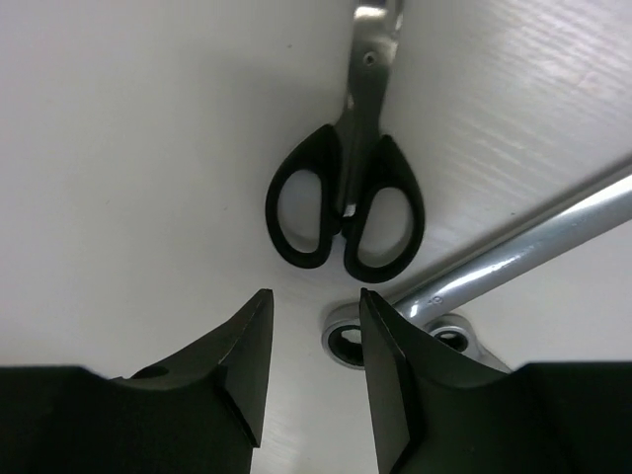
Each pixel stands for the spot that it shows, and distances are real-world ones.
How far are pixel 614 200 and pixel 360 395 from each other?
156 millimetres

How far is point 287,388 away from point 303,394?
10 mm

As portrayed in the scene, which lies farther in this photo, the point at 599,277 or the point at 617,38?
the point at 599,277

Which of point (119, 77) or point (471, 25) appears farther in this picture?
point (119, 77)

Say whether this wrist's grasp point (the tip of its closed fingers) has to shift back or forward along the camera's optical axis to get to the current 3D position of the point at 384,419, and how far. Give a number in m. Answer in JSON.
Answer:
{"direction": "back", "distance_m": 0.054}

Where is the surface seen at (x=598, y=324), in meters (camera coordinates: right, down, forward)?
(0.114, 0.034, 0.159)

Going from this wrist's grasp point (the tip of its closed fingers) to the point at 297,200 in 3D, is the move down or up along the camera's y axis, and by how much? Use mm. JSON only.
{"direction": "up", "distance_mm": 38}

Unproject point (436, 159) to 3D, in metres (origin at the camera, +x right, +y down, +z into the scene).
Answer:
(0.040, -0.029, 0.138)

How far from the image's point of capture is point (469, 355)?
0.174m

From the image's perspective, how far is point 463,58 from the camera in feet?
0.389

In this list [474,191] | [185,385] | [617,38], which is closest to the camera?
[185,385]

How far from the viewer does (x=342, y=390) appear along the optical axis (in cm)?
22.1

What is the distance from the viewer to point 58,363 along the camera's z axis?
27.7 centimetres

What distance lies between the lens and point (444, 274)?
0.525 ft

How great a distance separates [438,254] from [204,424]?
12.0 centimetres

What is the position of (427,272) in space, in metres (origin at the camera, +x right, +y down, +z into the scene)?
(0.044, 0.013, 0.164)

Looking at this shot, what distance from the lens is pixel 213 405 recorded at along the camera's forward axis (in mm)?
66

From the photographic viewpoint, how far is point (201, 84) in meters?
0.141

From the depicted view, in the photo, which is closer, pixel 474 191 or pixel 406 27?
pixel 406 27

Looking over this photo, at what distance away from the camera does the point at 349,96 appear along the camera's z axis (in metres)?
0.129

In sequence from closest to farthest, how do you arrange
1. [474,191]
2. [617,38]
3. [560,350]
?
[617,38] < [474,191] < [560,350]

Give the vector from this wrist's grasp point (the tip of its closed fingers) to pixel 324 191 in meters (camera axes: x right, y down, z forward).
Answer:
(0.003, -0.041, -0.001)

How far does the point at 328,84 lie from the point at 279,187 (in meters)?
0.042

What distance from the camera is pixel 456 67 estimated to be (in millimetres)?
120

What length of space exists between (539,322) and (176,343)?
0.194 meters

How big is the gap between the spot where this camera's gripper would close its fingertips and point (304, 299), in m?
0.041

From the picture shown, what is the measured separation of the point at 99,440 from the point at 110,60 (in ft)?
0.488
